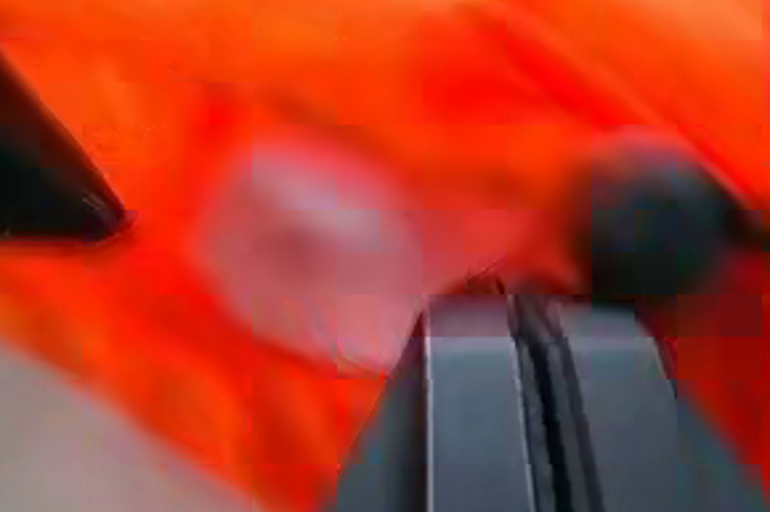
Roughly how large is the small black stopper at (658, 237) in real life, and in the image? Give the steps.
Real size ≈ 1.4 cm
Opposite edges: (658, 147), (658, 303)
Size in pixels = 303 - 147 = 156 px
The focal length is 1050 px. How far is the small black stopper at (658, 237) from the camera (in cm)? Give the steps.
Depth = focal length * real size / size in pixels = 1050 * 1.4 / 156 = 9.4 cm
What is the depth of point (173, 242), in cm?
14.6
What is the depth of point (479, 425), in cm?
6.9
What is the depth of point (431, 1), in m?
0.11
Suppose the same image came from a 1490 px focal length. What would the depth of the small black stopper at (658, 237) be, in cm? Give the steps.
Depth = focal length * real size / size in pixels = 1490 * 1.4 / 156 = 13.4 cm
